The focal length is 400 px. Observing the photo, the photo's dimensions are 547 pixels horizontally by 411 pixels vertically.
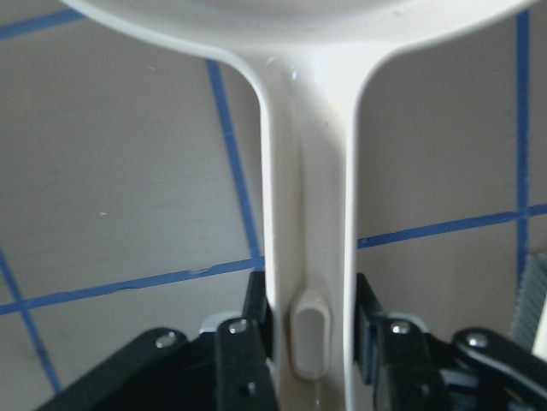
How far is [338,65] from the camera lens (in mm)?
147

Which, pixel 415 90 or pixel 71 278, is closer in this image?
pixel 415 90

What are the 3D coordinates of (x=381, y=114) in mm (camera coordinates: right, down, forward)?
(85, -74, 323)

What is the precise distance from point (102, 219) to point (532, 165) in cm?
36.9

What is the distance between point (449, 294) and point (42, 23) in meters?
0.409

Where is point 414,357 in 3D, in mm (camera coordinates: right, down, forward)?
(33, 36, 93)

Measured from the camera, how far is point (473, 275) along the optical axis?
0.353 metres

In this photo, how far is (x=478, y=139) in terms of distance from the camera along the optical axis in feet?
1.070

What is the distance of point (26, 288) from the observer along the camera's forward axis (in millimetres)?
364

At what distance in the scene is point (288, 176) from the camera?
0.482 feet

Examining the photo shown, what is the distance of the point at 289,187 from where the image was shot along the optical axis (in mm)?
147

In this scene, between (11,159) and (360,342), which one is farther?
(11,159)

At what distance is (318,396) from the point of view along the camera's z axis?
154 mm

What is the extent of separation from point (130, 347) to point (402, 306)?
30.9cm

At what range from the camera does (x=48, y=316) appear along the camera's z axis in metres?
0.371

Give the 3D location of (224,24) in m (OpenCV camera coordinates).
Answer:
(-0.022, -0.076, 0.166)

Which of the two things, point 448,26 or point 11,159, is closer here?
point 448,26

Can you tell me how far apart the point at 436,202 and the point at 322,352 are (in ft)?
0.756

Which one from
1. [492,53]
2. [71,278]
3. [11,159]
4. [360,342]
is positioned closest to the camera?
[360,342]

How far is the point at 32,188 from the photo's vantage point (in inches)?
13.41

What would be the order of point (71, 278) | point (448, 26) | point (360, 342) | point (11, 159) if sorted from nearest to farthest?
point (360, 342) → point (448, 26) → point (11, 159) → point (71, 278)

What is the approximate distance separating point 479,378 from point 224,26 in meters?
0.152

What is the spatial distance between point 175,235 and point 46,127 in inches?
5.45
